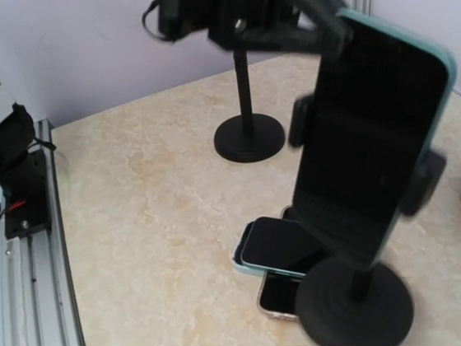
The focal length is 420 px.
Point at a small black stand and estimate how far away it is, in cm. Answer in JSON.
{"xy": [356, 313], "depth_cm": 37.5}
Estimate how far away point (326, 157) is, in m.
0.242
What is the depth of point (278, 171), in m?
0.603
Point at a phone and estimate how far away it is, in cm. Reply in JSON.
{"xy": [379, 98], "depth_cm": 19.9}
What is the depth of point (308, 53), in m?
0.206
